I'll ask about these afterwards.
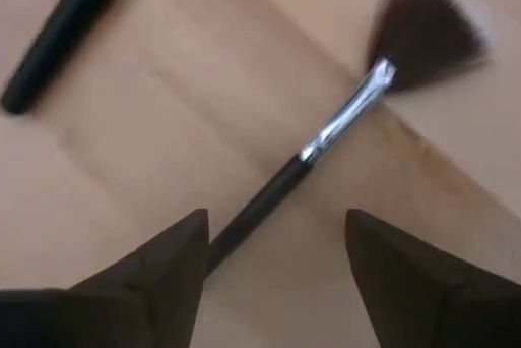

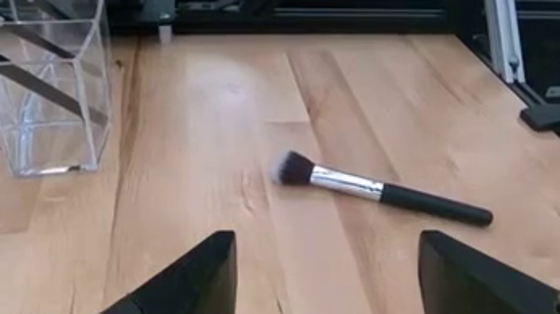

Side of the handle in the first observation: left.
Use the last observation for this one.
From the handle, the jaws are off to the left as seen in the photo.
